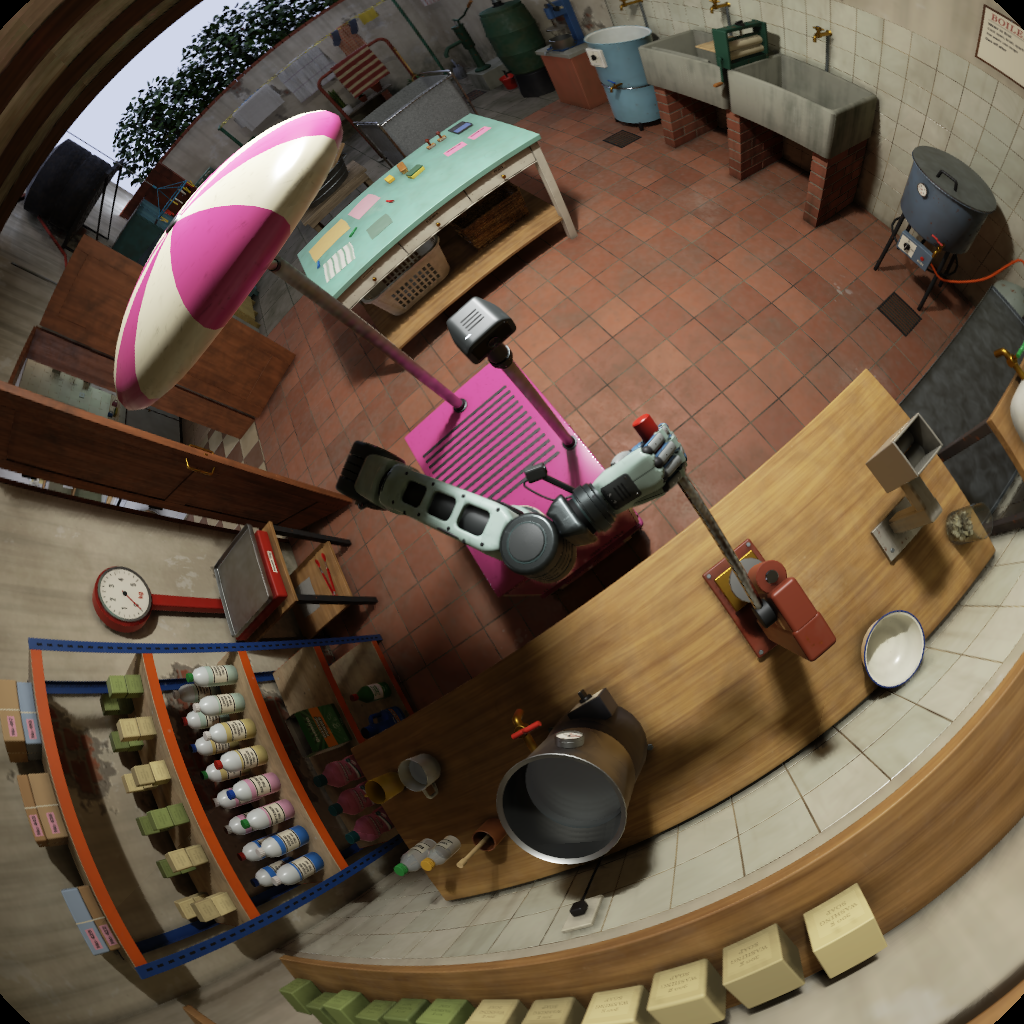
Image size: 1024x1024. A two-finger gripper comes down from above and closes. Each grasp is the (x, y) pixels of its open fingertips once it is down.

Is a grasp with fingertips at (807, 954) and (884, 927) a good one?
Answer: Yes

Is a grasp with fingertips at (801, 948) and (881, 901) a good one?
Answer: Yes

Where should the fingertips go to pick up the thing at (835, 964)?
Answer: [[807, 952], [882, 909]]

